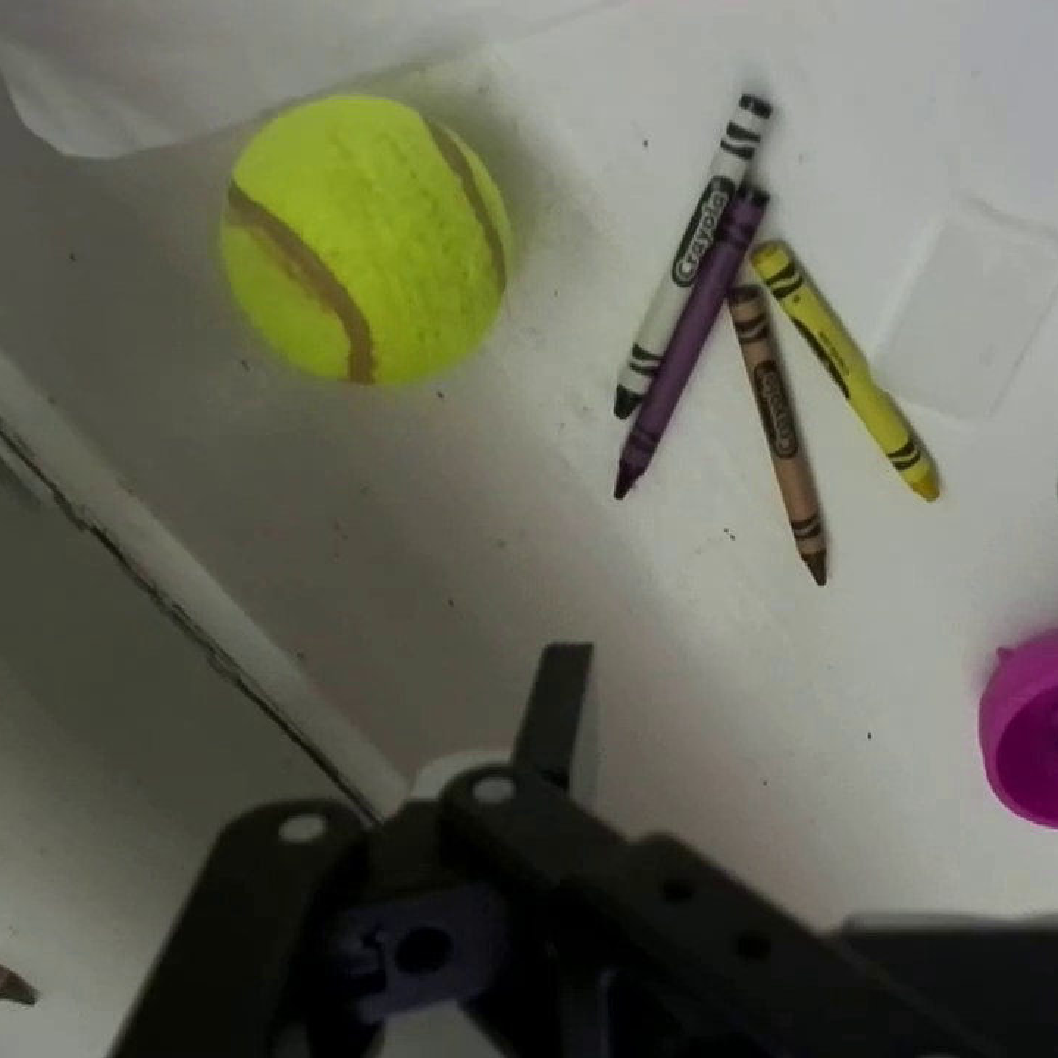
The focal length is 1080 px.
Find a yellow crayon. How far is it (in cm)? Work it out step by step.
Position in the image: (848, 376)
Edge pixels: (762, 245), (938, 494)
Size in the image = √((938 - 762)² + (494 - 245)²) = 305 px
Actual size ≈ 8.5 cm
Distance from the camera = focal length × actual size / size in the image = 1080 × 8.5 / 305 = 30.1 cm
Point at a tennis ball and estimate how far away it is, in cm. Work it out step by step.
Position in the image: (371, 241)
Edge pixels: (223, 210), (510, 270)
Size in the image = √((510 - 223)² + (270 - 210)²) = 293 px
Actual size ≈ 5.8 cm
Distance from the camera = focal length × actual size / size in the image = 1080 × 5.8 / 293 = 21.4 cm
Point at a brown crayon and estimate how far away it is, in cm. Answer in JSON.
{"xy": [778, 432], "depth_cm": 28.9}
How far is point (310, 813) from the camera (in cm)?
10.9
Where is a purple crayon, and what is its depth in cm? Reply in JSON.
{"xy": [694, 329], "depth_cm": 27.8}
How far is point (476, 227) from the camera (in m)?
0.226
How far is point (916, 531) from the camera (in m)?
0.310
